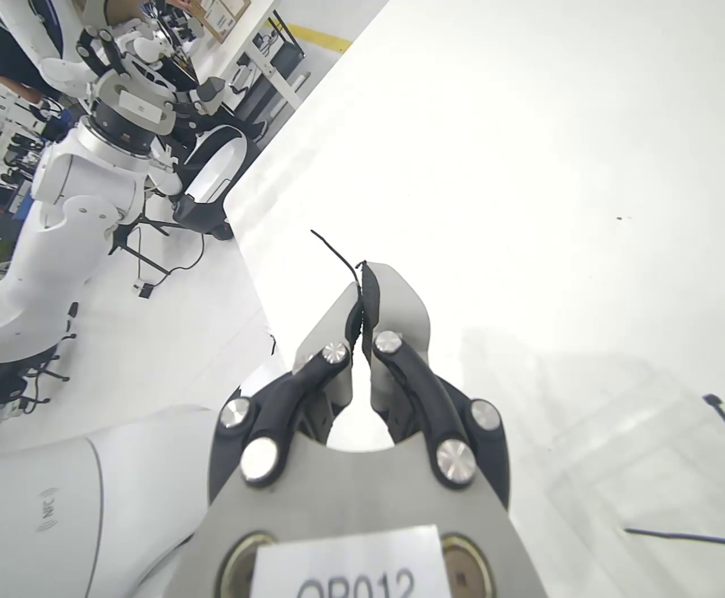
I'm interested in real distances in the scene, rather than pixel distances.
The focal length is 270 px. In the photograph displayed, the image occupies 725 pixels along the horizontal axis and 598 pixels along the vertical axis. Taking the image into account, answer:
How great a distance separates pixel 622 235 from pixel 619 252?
15 millimetres

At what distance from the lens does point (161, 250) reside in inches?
99.96

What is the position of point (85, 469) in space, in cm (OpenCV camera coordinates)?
(-33.5, 21.6, 29.2)

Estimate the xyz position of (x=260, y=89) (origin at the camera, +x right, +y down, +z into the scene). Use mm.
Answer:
(-895, -1658, 2107)

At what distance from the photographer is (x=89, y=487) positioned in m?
0.281

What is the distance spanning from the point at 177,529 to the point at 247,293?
1.407 meters

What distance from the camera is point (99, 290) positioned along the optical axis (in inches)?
120.64

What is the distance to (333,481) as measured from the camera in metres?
0.057

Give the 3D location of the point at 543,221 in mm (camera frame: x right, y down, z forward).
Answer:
(164, -61, 237)

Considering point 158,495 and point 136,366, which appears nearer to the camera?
point 158,495

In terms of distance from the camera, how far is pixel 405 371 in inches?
3.05

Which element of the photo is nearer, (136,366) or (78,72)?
(78,72)

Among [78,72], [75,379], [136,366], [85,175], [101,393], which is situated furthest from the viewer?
[75,379]

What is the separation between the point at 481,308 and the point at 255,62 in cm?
161.8

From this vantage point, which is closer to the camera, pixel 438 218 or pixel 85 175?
pixel 438 218

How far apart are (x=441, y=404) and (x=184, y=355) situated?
2.221 metres

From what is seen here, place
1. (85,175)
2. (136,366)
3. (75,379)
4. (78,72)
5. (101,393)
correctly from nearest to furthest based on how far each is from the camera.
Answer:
(85,175) → (78,72) → (136,366) → (101,393) → (75,379)

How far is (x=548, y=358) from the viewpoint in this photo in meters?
0.206

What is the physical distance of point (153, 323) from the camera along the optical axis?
7.181ft

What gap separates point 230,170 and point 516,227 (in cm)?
175.1

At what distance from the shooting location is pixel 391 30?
17.37 inches

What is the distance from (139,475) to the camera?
31.5 cm

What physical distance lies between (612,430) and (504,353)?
3.15 inches
